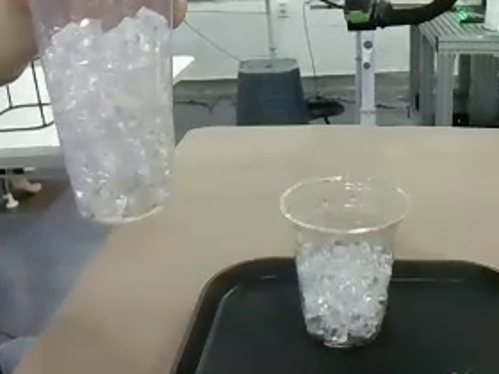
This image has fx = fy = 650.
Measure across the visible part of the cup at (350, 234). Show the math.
Actual span ≈ 12.4 cm
Edge pixels: (338, 178), (373, 340)
Span in pixels = √((373 - 338)² + (340 - 178)²) = 166 px
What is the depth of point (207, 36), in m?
3.875
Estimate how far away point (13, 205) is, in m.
2.909
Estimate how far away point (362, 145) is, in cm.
84.5
